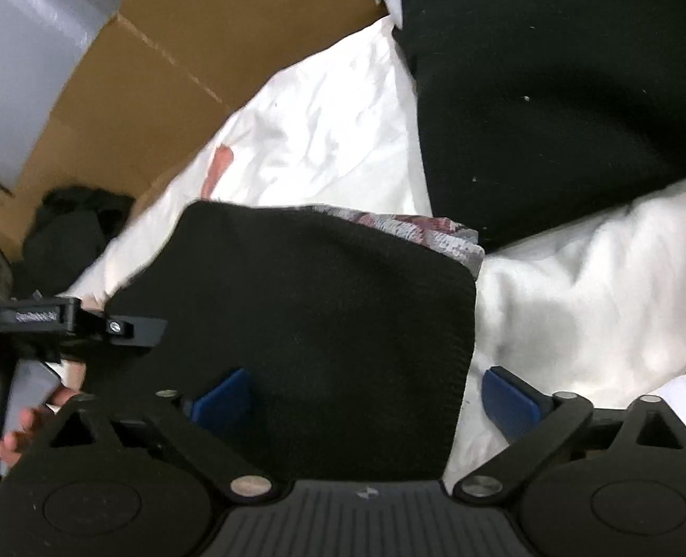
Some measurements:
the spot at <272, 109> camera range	31.4 cm
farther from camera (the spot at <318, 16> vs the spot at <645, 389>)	the spot at <318, 16>
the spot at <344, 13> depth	33.0 cm
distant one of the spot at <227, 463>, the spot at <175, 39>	the spot at <175, 39>
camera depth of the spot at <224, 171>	33.9 cm
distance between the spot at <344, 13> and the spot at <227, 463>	40.4 cm
